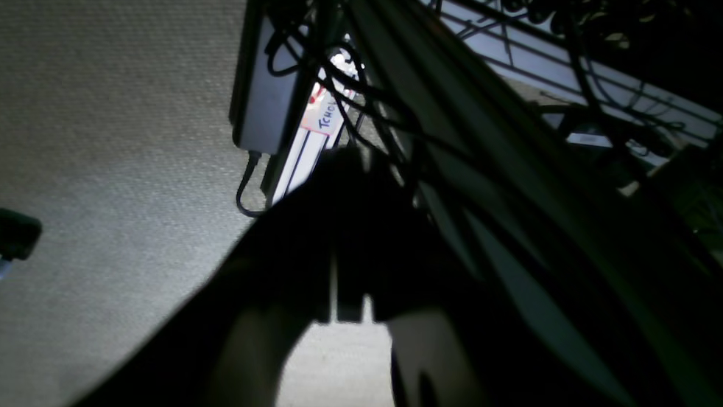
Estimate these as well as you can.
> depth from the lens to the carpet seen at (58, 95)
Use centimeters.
55.5 cm
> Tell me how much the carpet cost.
I can't tell the carpet's price from a photo.
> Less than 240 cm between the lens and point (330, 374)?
yes
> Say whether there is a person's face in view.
No, no face is visible.
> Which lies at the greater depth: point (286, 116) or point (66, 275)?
point (66, 275)
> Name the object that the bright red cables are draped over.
The cables are black, not bright red.
